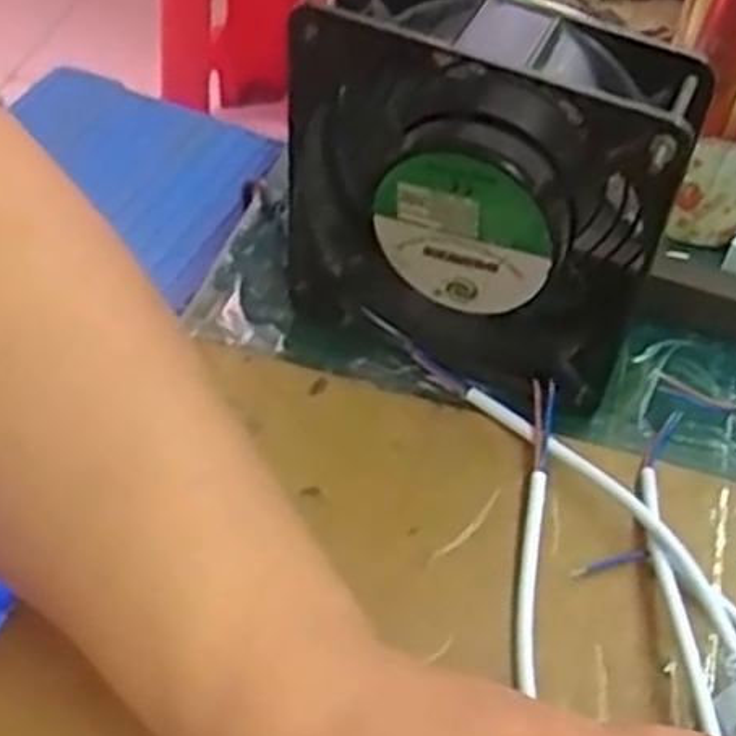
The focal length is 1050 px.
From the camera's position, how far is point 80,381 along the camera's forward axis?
0.282 m

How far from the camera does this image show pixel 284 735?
0.709ft

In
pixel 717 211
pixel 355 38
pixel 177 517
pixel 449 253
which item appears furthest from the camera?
pixel 717 211

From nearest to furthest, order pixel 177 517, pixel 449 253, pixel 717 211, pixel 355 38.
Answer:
pixel 177 517
pixel 355 38
pixel 449 253
pixel 717 211

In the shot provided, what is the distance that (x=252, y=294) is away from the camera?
0.402m

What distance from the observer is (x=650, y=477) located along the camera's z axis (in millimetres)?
345

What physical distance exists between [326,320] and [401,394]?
4.7cm

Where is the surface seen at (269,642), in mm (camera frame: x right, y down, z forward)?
(-23, 63, 238)

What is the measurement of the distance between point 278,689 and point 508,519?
5.10 inches

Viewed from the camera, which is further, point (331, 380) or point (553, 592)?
point (331, 380)

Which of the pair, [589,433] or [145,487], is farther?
[589,433]

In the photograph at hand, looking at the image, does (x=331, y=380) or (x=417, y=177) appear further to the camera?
(x=331, y=380)

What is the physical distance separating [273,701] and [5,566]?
0.331 ft

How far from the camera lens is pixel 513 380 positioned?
1.210ft

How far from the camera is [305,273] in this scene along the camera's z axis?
38.5cm

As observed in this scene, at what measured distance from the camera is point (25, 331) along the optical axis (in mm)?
285

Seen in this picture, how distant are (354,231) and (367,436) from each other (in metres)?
0.069

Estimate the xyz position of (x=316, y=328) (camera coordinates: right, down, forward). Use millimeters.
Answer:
(-18, -14, 396)

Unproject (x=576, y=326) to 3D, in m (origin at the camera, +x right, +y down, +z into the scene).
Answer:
(0.073, -0.014, 0.367)

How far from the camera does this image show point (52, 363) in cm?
28.3

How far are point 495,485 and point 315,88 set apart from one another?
0.137 metres

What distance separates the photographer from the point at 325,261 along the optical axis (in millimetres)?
378
